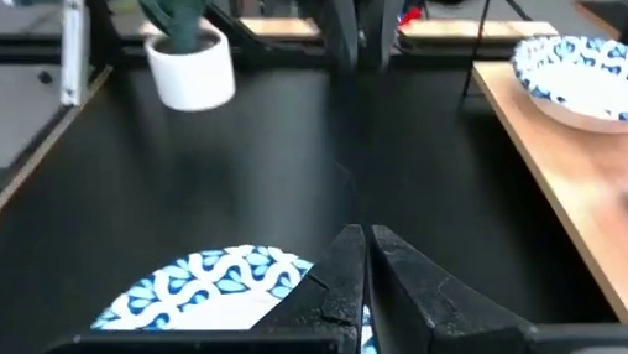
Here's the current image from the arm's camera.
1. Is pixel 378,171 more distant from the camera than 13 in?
Yep
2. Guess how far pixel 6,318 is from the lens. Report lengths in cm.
31.4 cm
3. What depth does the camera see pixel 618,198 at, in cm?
32.7 cm
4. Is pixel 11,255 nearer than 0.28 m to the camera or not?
Nope
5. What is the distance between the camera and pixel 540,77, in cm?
46.8 cm
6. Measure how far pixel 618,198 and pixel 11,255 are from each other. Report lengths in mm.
527 mm
